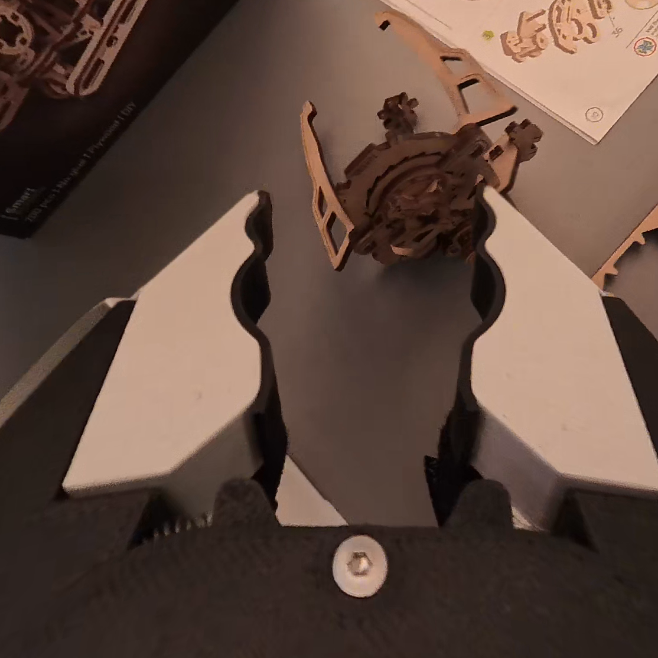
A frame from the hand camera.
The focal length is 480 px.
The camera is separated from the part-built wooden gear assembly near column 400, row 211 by 13.1 centimeters.
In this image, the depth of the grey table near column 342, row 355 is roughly 19.8 centimeters.
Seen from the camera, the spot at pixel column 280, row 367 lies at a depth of 20.6 centimeters.
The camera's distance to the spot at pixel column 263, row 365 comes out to 8.2 centimeters.
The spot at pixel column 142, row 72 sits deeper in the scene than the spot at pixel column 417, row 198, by 7.7 centimeters.
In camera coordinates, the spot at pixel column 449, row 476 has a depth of 18.5 centimeters.
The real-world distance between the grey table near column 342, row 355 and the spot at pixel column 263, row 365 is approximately 11.7 centimeters.
